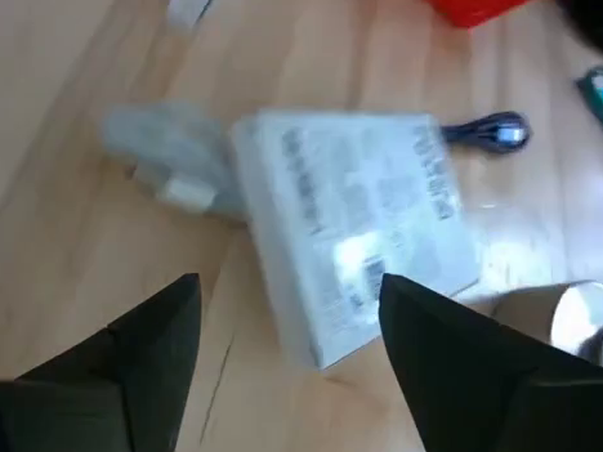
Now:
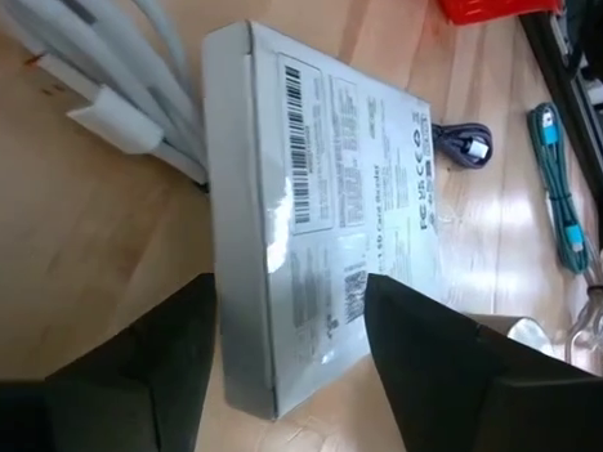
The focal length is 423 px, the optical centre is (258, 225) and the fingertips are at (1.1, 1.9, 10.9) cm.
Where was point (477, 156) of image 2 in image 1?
[510, 140]
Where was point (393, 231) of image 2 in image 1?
[408, 226]
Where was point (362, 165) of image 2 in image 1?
[365, 182]
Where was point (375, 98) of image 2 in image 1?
[370, 129]
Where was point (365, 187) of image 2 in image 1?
[370, 198]
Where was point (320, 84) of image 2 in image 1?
[315, 135]
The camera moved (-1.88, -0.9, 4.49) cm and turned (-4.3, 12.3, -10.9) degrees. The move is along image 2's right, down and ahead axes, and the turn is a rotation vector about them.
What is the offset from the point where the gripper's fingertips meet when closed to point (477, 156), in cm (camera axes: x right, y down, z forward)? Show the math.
In image 1: (510, 140)
Lens distortion: small
Corrected for the turn = (510, 140) rotated by (4.3, -12.3, 10.9) degrees = (415, 154)
Shift in x = 415 - 477 = -62 px
Pixels from centre = 415 - 258 = 157 px
Depth = (focal length · move right - pixels from centre · move ahead) / shift = (423 · (-1.88) - 157 · 4.49) / (-62) = (-795.24 - 704.93) / (-62) = -1500.17 / (-62) = 24.2 cm
Right of the camera ≈ 12.7 cm
Down from the camera ≈ -4.0 cm
From the fingertips = (right, down, depth) - fingertips = (12.7, -4.0, 24.2) - (1.1, 1.9, 10.9) = (11.6, -5.9, 13.3) cm
Between the fingers? no
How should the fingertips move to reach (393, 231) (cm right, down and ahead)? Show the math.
In image 1: (408, 226)
Lens distortion: small
Corrected for the turn = (408, 226) rotated by (4.3, -12.3, 10.9) degrees = (312, 214)
Shift in x = 312 - 393 = -81 px
Pixels from centre = 312 - 258 = 54 px
Depth = (focal length · move right - pixels from centre · move ahead) / shift = (423 · (-1.88) - 54 · 4.49) / (-81) = (-795.24 - 242.46) / (-81) = -1037.7 / (-81) = 12.8 cm
Right of the camera = (x - centre x) · depth / focal length = (393 - 258) · 12.8 / 423 = 4.1 cm
Down from the camera = (y - centre y) · depth / focal length = (231 - 225) · 12.8 / 423 = 0.2 cm
From the fingertips = (right, down, depth) - fingertips = (4.1, 0.2, 12.8) - (1.1, 1.9, 10.9) = (3.0, -1.7, 1.9) cm
Between the fingers? no
